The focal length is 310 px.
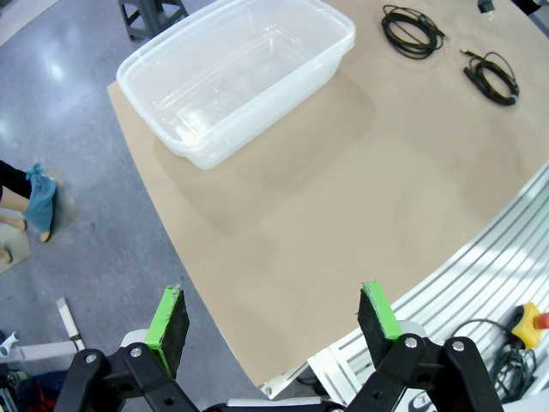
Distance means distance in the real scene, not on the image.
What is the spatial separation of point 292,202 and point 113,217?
126.1 centimetres

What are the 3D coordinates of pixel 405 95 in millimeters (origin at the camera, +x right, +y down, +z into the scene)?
(239, -210, 501)

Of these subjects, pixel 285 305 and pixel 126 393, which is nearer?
pixel 126 393

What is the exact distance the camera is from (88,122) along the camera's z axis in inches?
61.68

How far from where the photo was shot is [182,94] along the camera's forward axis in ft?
1.596

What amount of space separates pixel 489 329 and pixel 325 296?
1.406 ft

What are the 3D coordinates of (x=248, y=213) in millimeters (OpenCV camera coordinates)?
(-36, 2, 447)

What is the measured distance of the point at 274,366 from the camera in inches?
15.27

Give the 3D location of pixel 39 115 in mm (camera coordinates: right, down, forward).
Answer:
(-1592, -656, 1614)

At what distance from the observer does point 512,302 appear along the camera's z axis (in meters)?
0.532

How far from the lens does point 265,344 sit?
1.301 ft

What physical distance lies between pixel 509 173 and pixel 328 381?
20.30 inches

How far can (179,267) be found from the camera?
1337 millimetres

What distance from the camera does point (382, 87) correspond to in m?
0.506

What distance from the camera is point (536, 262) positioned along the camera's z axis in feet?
1.813

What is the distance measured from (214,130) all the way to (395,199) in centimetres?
28.2

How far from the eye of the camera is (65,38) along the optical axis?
182.5cm

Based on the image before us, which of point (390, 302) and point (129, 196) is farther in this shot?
point (129, 196)

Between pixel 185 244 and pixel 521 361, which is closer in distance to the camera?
pixel 185 244

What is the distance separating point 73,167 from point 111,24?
1.201 metres

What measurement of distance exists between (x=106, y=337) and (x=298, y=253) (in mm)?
1275

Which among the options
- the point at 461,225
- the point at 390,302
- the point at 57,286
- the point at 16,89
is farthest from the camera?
the point at 16,89

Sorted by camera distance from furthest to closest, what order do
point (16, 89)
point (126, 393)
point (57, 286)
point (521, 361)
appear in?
point (16, 89)
point (57, 286)
point (521, 361)
point (126, 393)
